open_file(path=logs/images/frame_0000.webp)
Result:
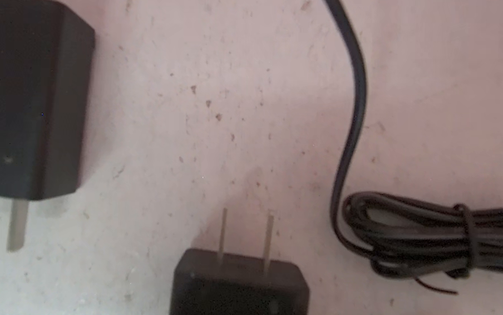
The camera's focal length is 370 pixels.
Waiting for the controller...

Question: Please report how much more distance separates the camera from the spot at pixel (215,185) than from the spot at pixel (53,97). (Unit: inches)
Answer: 1.0 inches

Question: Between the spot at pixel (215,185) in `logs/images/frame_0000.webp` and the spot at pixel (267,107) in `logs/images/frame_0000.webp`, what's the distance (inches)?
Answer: 1.1 inches

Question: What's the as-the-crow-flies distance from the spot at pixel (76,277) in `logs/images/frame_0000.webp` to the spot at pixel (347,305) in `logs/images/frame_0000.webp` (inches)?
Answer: 3.3 inches

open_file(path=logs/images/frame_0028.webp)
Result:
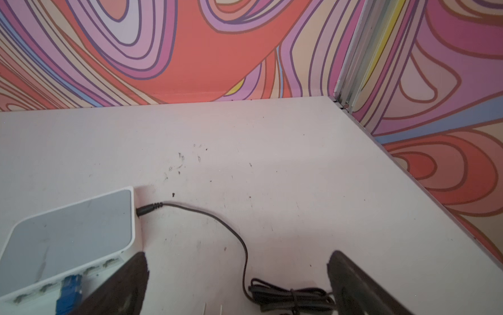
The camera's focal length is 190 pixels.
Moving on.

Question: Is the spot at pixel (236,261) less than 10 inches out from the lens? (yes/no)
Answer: yes

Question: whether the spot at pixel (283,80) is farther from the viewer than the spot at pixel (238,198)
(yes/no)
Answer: yes

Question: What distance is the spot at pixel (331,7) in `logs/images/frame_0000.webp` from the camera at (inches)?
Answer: 4.6 inches

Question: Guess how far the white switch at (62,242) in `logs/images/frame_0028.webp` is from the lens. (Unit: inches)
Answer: 6.2 inches

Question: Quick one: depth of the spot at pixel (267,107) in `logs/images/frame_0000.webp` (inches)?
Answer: 4.6 inches

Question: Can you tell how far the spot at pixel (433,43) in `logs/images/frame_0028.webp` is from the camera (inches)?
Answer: 11.6 inches

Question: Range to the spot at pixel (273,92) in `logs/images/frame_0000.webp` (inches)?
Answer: 4.6 inches

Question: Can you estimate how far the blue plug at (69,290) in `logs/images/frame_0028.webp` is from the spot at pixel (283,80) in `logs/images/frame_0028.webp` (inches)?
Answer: 17.6 inches

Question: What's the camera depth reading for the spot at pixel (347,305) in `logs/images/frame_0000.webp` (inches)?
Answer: 4.7 inches

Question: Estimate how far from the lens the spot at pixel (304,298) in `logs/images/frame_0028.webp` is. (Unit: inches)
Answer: 6.0 inches

